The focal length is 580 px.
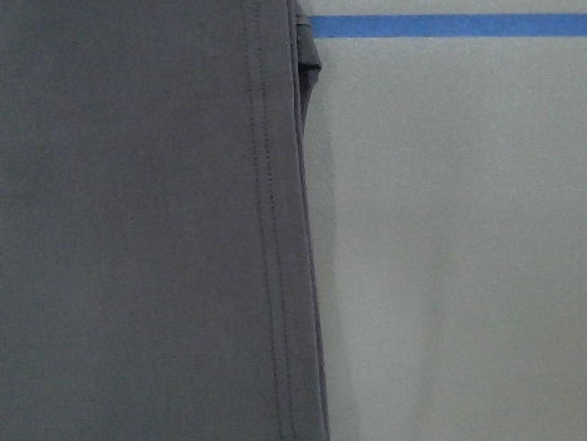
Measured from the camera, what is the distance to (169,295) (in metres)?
0.270

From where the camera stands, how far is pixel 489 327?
27.0cm

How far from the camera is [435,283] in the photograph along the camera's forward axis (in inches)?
10.65

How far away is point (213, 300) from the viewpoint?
27.0 cm

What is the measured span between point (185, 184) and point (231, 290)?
0.179ft

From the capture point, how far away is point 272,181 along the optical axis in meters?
0.265

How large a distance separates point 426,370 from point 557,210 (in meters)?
0.093

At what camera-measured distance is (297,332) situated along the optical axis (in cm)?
26.8

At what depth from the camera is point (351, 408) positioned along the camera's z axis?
0.892 feet

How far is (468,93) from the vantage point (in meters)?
0.269

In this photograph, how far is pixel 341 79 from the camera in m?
0.271

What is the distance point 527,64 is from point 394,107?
61 millimetres

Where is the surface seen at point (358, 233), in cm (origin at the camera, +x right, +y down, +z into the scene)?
(3.0, 0.6, 27.1)

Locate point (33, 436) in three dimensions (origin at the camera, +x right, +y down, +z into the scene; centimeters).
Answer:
(-12.6, 10.5, 27.3)

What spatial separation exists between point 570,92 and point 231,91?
0.151 m

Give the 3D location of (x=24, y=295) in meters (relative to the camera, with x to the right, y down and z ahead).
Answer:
(-0.130, 0.036, 0.272)

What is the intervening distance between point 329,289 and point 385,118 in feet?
0.271

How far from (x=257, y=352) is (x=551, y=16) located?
201mm
